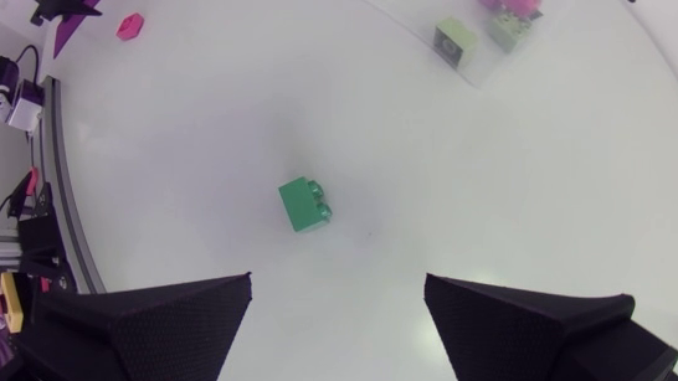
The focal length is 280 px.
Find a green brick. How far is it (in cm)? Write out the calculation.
Position in the image: (303, 202)
Endpoints: (295, 178), (314, 226)
Size in the image = √((314 − 295)² + (226 − 178)²) = 52 px
Real size ≈ 3.3 cm
Depth = focal length × real size / size in the image = 280 × 3.3 / 52 = 17.8 cm
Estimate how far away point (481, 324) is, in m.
0.066
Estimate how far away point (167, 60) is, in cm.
24.1
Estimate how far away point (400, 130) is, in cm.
20.5
